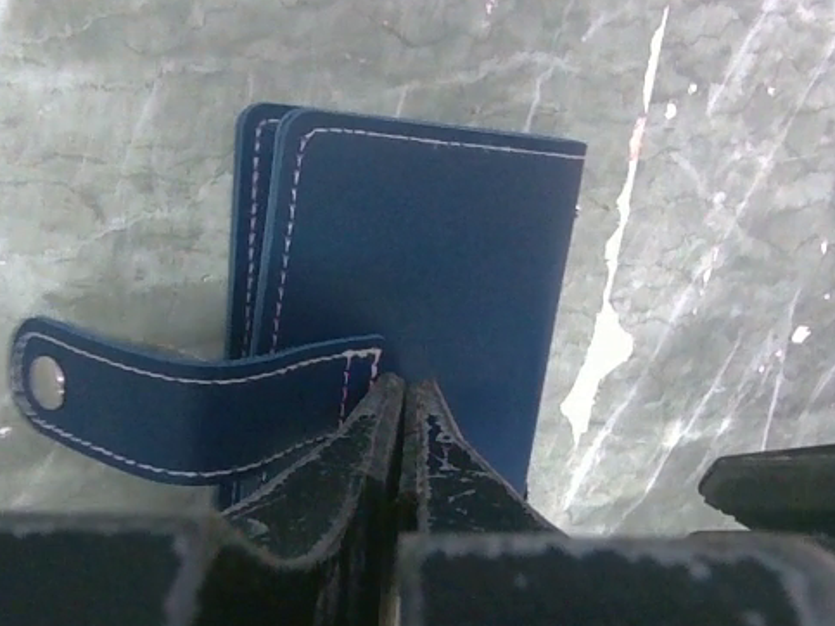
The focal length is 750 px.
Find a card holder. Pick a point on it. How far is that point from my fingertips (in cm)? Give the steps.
Where the fingertips would meet: pixel (408, 388), depth ≈ 14.9 cm
Card holder: pixel (401, 217), depth ≈ 14.7 cm
Forward = object depth - fingertip depth = 14.7 - 14.9 = -0.2 cm
Right of the fingertips ≈ -0.1 cm
Down from the fingertips ≈ -3.4 cm
Distance = √(forward² + right² + down²) = √((-0.2)² + (-0.1)² + (-3.4)²) = 3.4 cm
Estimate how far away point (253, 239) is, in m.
0.147
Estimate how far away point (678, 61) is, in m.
0.188
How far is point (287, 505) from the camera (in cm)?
8.2
